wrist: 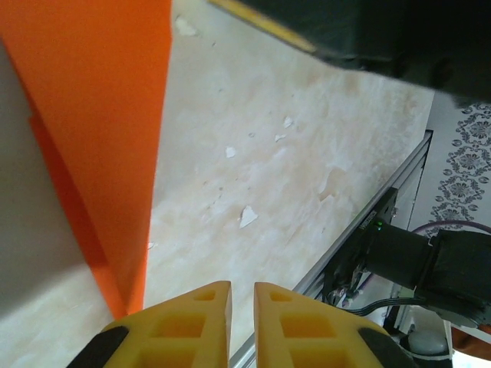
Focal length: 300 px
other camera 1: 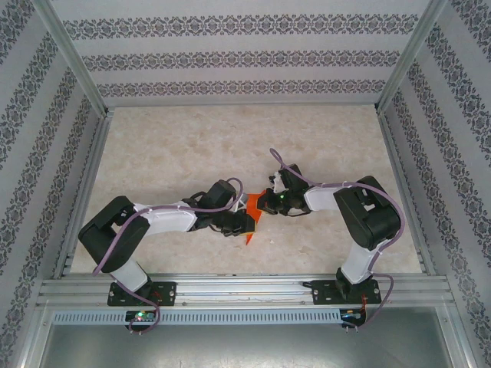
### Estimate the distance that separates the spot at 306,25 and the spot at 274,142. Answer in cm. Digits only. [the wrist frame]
10.0

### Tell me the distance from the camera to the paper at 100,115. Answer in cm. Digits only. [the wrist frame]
8.8

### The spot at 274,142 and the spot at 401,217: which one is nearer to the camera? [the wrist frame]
spot at 274,142

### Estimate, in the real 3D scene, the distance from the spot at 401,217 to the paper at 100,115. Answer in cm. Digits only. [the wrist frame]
56.9

